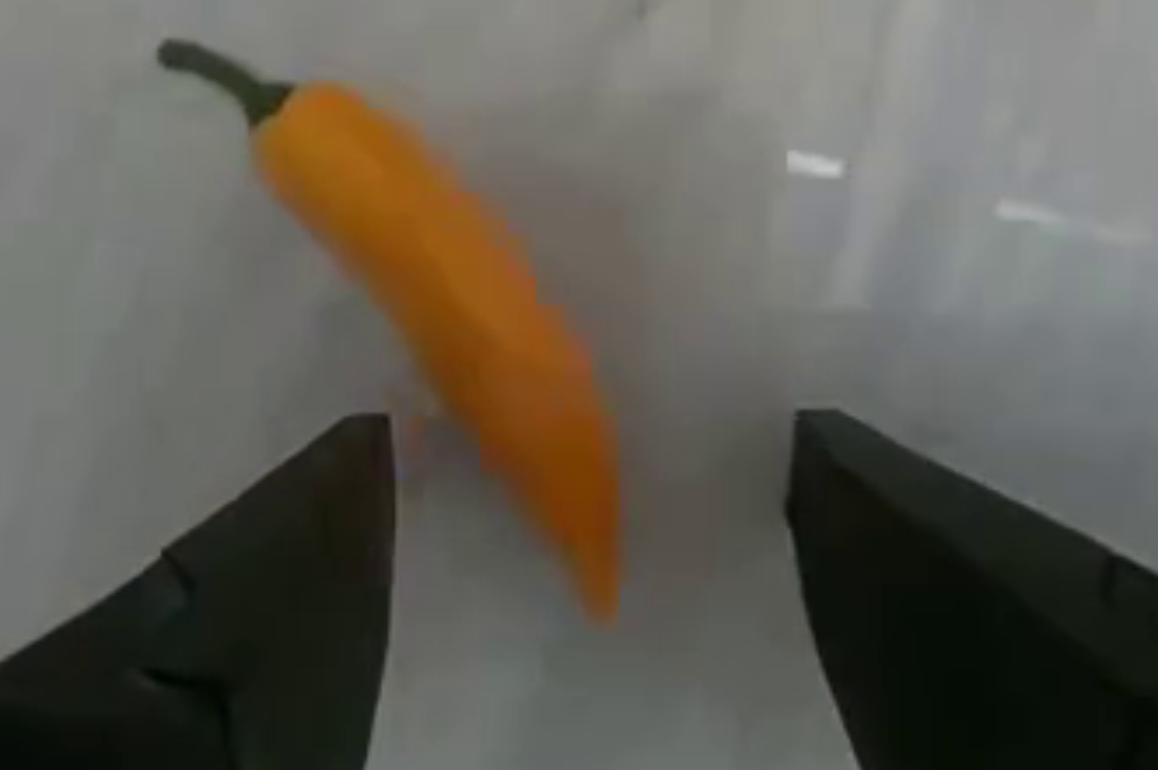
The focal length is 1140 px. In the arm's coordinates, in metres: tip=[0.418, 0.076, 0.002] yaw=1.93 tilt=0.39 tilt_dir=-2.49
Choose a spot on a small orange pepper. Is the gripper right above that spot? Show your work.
Small orange pepper: pixel (449, 306)
Going straight down, the gripper lands at: (598, 463)
Gap right in the picture ≈ -0.013 m
Gap up in the picture ≈ 0.016 m
Picture right, in the arm's axes = (cos(yaw), sin(yaw)) = (cos(1.93), sin(1.93)) = (-0.352, 0.936)
Picture up, in the arm's axes = (-sin(yaw), cos(yaw)) = (-0.936, -0.352)
Move = gap right × picture right + gap up × picture up = -0.013 × (-0.352, 0.936) + 0.016 × (-0.936, -0.352) = (-0.010, -0.018) m
Target = tip + move = (0.418, 0.076) + (-0.010, -0.018) = (0.408, 0.058) m
Length of the move = √((-0.010)² + (-0.018)²) = 0.021 m
Lined up (within 0.02 m)? 0.021 ≥ 0.02, so no
